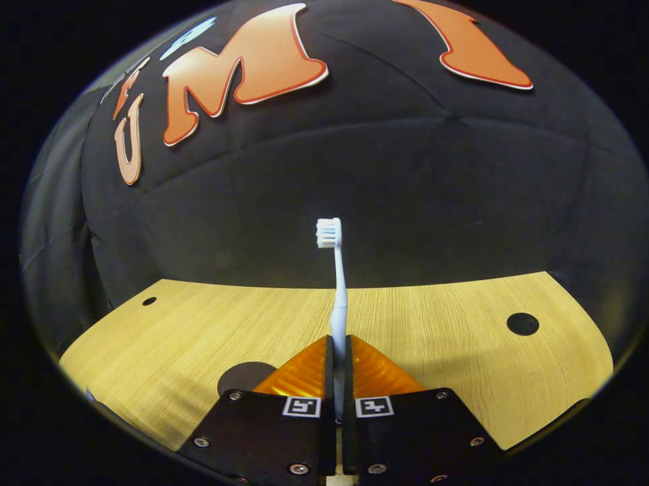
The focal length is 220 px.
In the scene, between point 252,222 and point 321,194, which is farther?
point 252,222

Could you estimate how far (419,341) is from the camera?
229mm

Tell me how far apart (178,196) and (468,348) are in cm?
59.3

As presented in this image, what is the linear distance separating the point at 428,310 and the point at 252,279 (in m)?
0.35

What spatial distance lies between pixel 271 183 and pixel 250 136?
3.80 inches

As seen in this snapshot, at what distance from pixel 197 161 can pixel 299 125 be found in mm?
219

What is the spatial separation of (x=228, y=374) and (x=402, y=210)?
1.163 ft

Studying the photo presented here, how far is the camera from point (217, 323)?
34.6 cm

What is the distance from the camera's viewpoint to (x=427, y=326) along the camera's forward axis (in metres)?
0.25

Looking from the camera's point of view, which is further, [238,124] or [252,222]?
[252,222]

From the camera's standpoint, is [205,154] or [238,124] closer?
[238,124]

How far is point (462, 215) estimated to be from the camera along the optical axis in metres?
0.26

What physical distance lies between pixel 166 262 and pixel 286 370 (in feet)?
2.13

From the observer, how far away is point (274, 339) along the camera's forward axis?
0.29 m

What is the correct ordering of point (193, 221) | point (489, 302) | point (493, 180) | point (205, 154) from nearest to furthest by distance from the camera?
point (493, 180)
point (489, 302)
point (205, 154)
point (193, 221)

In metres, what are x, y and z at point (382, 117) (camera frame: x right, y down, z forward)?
(0.071, -0.182, 0.227)

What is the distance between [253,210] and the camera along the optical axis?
353 millimetres

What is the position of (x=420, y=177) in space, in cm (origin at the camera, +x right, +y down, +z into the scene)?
(12.5, -9.8, 25.4)

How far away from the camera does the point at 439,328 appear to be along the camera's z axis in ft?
0.79

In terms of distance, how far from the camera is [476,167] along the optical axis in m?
0.22

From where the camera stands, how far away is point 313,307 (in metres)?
0.36

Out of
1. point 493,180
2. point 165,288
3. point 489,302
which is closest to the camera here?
point 493,180

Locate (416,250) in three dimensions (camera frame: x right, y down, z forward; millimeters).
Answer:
(140, 13, 309)
